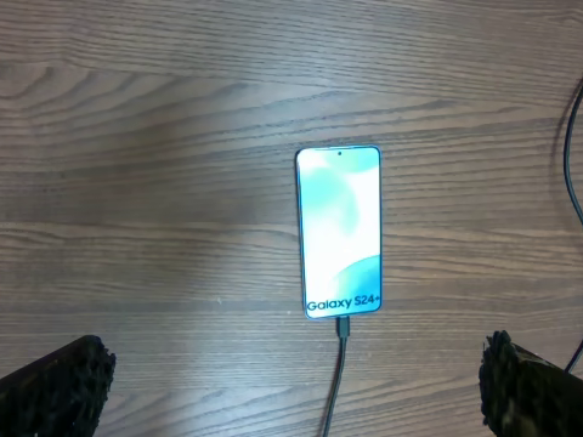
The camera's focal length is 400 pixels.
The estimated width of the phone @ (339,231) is 7.4 centimeters.
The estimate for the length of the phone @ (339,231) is 15.6 centimeters.
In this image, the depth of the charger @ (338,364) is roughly 39.5 centimeters.
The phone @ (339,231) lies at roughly 35.7 centimeters from the camera.
